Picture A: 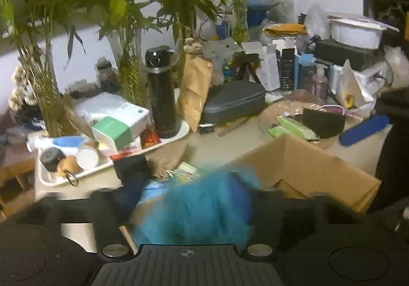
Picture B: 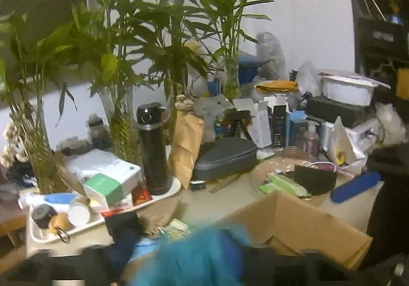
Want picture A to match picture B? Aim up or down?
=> Up.
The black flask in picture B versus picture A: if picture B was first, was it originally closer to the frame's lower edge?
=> Yes.
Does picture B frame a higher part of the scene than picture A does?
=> Yes.
